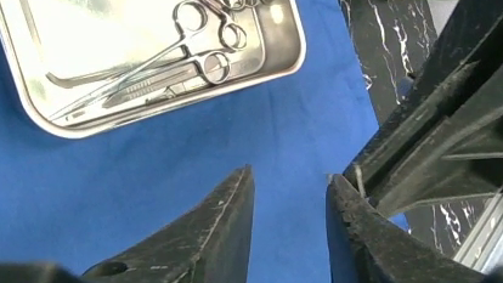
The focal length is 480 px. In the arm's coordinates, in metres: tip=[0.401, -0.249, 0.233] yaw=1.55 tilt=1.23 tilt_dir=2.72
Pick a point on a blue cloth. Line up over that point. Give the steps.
Blue cloth: at (5, 191)
Going straight down, the gripper lands at: (34, 187)
Error right in the image ≈ -0.016 m
Error up in the image ≈ -0.002 m
Image right, in the arm's axes = (cos(yaw), sin(yaw)) = (cos(1.55), sin(1.55)) = (0.021, 1.000)
Image up, in the arm's axes = (-sin(yaw), cos(yaw)) = (-1.000, 0.021)
Move = error right × image right + error up × image up = -0.016 × (0.021, 1.000) + (-0.002) × (-1.000, 0.021) = (0.002, -0.016) m
New position = tip + move = (0.401, -0.249) + (0.002, -0.016) = (0.403, -0.265) m
Length of the move = √(0.002² + (-0.016)²) = 0.016 m
Already lined up (within 0.02 m)? 0.016 < 0.02, so yes
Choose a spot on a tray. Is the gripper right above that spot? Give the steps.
Tray: at (80, 11)
Going straight down, the gripper lands at: (34, 187)
Error right in the image ≈ 0.019 m
Error up in the image ≈ 0.120 m
Image right, in the arm's axes = (cos(yaw), sin(yaw)) = (cos(1.55), sin(1.55)) = (0.021, 1.000)
Image up, in the arm's axes = (-sin(yaw), cos(yaw)) = (-1.000, 0.021)
Move = error right × image right + error up × image up = 0.019 × (0.021, 1.000) + 0.120 × (-1.000, 0.021) = (-0.120, 0.022) m
New position = tip + move = (0.401, -0.249) + (-0.120, 0.022) = (0.281, -0.227) m
Length of the move = √((-0.120)² + 0.022²) = 0.122 m
Lined up (within 0.02 m)? 0.122 ≥ 0.02, so no
